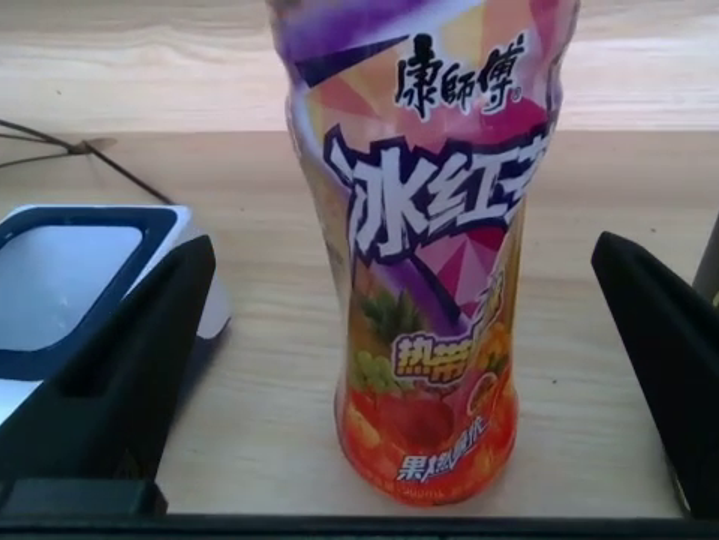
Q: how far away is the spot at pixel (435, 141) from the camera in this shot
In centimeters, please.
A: around 8.8cm
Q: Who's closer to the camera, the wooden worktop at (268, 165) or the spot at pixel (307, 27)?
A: the spot at pixel (307, 27)
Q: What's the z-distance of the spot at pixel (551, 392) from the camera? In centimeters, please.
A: around 20.1cm
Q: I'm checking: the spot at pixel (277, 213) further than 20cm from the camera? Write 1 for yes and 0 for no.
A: 1
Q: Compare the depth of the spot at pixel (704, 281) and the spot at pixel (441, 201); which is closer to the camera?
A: the spot at pixel (441, 201)
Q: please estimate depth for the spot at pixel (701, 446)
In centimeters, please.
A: around 8.1cm
